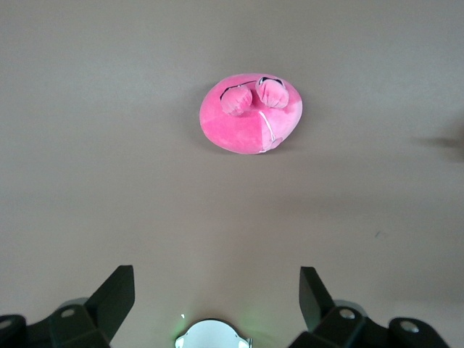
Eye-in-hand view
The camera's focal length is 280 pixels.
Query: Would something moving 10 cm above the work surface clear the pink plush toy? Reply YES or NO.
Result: NO
